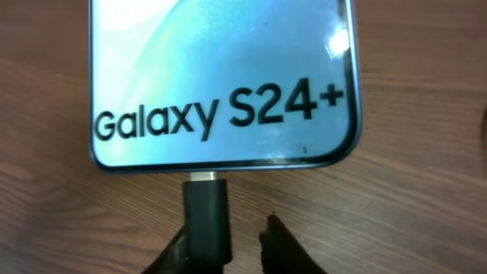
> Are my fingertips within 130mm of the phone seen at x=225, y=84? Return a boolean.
true
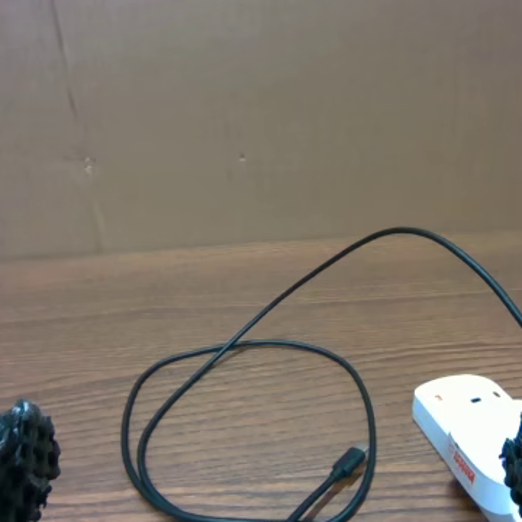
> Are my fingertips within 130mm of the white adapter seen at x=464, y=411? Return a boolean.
false
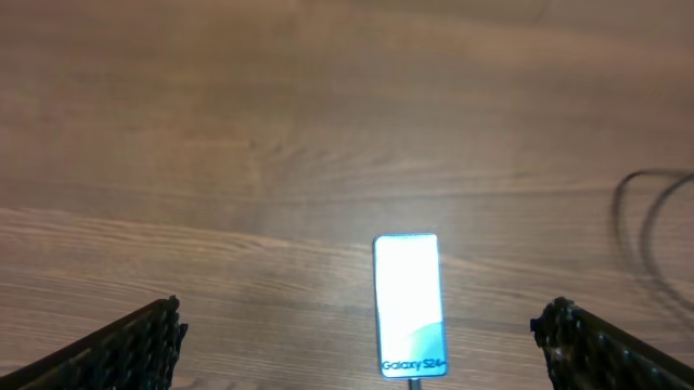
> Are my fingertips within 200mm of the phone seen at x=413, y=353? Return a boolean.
false
